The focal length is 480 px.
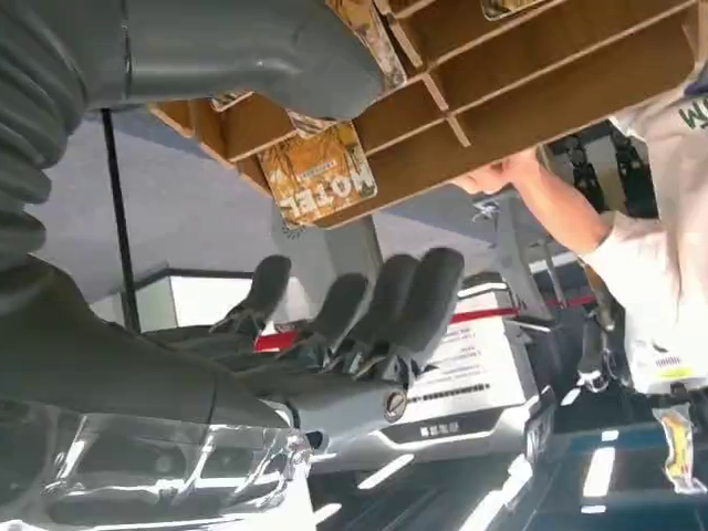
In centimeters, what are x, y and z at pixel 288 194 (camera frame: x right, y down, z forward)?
(-3.2, -3.5, 23.7)

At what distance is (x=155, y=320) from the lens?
113.26 inches

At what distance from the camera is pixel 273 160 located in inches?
9.18

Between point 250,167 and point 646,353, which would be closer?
point 250,167

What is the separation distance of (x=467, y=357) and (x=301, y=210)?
5548 millimetres

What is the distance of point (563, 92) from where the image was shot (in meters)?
0.210

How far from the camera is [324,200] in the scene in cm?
23.3

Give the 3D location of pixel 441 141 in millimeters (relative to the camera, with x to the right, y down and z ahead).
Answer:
(43, -60, 231)

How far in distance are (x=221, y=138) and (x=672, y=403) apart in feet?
6.361

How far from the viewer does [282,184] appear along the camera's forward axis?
23.6 cm

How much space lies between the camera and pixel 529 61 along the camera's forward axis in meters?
0.188

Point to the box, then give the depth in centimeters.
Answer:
(552, 90), 21.2 centimeters

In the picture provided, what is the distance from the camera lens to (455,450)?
533.0cm

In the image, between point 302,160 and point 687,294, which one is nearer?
point 302,160

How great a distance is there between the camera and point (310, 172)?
23.0 cm

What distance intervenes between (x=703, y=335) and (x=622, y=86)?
709 millimetres

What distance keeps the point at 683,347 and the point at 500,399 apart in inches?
194.09

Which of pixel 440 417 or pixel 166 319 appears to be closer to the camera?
pixel 166 319
